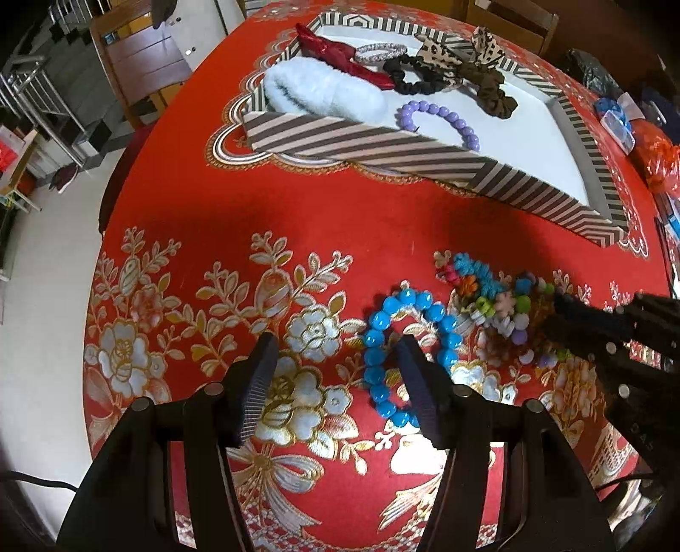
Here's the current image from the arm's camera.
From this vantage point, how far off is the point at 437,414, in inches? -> About 2.7 inches.
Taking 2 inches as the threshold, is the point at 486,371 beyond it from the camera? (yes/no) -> yes
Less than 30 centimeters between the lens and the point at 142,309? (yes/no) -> yes
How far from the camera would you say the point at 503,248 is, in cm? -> It's 14.5 centimeters away.
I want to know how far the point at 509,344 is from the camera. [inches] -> Close to 5.0 inches.
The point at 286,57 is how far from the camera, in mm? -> The depth is 150 millimeters.
